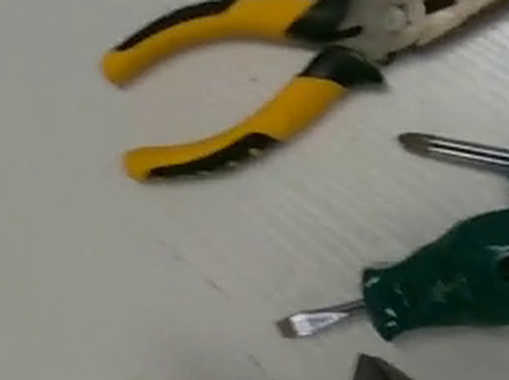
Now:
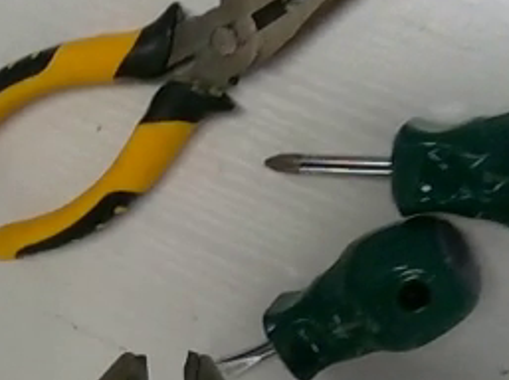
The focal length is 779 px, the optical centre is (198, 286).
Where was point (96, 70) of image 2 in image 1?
[268, 23]
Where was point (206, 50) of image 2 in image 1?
[374, 24]
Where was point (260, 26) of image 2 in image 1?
[428, 12]
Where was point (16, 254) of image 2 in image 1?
[146, 174]
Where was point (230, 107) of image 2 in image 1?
[380, 82]
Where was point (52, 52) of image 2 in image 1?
[233, 0]
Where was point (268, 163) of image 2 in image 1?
[401, 138]
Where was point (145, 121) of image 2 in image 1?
[302, 75]
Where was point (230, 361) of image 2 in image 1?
[316, 313]
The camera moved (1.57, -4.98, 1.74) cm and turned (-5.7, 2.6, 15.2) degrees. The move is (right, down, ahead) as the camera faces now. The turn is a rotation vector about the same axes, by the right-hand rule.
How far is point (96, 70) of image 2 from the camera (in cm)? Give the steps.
Same point in image 1: (268, 23)
Lens distortion: small
Without the rotation = (268, 23) rotated by (5.7, -2.6, -15.2) degrees = (150, -70)
Shift in y = -70 - 70 = -140 px
Pixels from centre = -70 - 286 = -356 px
Depth = (focal length * move down - pixels from centre * move ahead) / shift = (779 * (-4.98) - (-356) * 1.74) / (-140) = (-3879.42 - (-619.44)) / (-140) = -3259.98 / (-140) = 23.3 cm
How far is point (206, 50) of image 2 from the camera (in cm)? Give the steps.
Same point in image 1: (374, 24)
Lens distortion: small
Without the rotation = (374, 24) rotated by (5.7, -2.6, -15.2) degrees = (257, -97)
Shift in y = -97 - 50 = -147 px
Pixels from centre = -97 - 286 = -383 px
Depth = (focal length * move down - pixels from centre * move ahead) / shift = (779 * (-4.98) - (-383) * 1.74) / (-147) = (-3879.42 - (-666.42)) / (-147) = -3213 / (-147) = 21.9 cm
